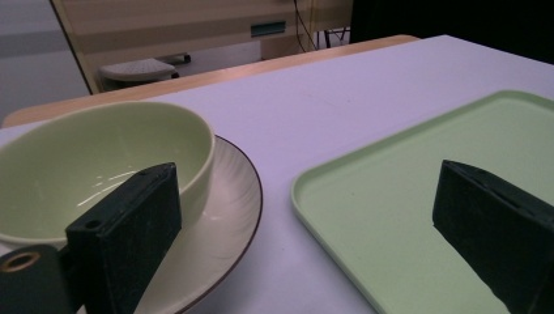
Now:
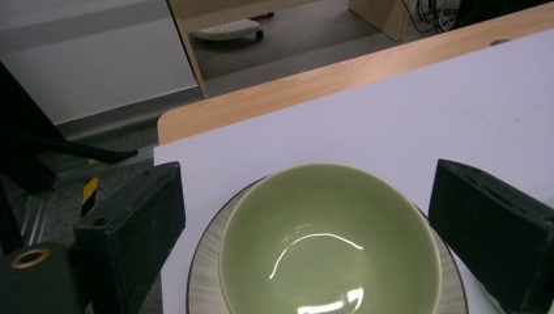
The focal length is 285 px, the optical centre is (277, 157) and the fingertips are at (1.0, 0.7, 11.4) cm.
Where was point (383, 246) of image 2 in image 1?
[182, 164]
